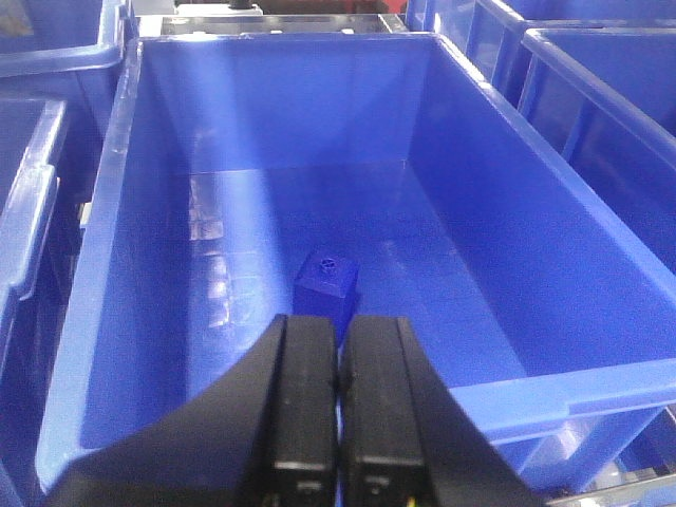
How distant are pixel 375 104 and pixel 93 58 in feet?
1.044

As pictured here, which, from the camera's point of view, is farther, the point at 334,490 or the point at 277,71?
the point at 277,71

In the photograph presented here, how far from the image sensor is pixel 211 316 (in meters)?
0.477

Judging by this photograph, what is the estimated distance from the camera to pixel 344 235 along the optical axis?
1.904 ft

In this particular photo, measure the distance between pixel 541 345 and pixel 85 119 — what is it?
45.0 cm

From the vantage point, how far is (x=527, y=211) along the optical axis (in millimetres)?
438

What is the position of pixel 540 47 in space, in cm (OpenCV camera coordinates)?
(24.3, -21.0, 59.9)

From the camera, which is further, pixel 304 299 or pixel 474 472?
pixel 304 299

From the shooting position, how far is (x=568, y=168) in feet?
1.334

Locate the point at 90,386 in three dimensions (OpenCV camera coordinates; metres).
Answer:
(-0.110, 0.072, 0.244)

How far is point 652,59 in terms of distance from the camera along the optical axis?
2.209 feet

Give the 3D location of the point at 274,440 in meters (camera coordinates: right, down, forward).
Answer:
(-0.008, 0.032, 0.080)

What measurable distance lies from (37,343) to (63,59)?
0.259m

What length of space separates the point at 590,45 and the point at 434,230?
1.020 feet

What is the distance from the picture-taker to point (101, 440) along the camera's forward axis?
24.9cm

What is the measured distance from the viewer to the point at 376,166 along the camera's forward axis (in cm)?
68.6

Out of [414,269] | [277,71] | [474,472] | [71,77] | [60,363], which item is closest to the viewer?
[474,472]

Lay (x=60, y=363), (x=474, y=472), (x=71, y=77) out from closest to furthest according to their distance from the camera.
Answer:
(x=474, y=472), (x=60, y=363), (x=71, y=77)

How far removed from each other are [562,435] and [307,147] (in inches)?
17.41

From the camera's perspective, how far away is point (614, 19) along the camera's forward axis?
921 millimetres

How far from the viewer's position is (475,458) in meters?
0.072

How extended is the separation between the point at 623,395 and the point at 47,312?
0.341 metres

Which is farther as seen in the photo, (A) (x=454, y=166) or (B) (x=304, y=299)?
(A) (x=454, y=166)
